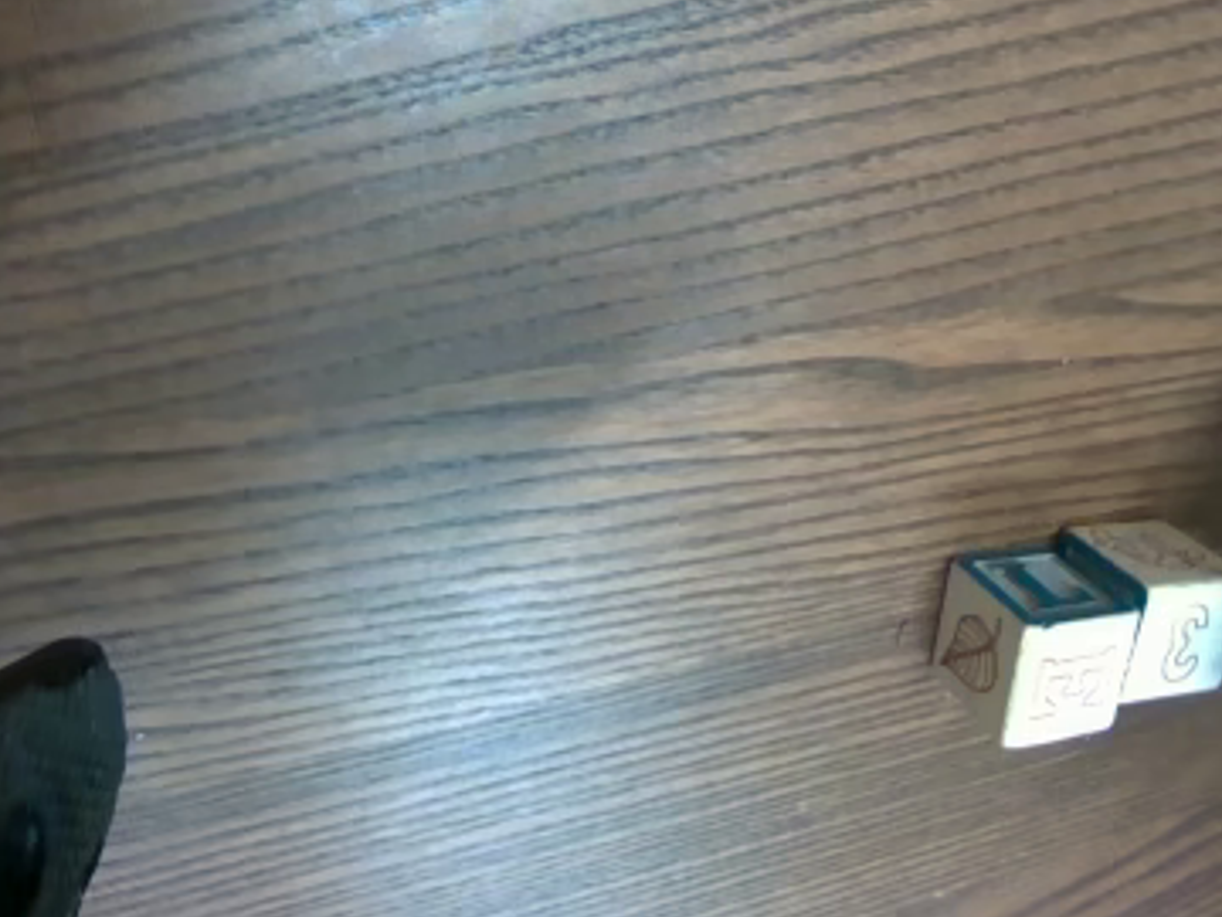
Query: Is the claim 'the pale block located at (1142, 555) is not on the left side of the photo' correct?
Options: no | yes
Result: yes
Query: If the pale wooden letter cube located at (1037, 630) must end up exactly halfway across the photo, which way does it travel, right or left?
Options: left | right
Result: left
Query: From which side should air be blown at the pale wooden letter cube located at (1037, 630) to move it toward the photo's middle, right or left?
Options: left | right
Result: right
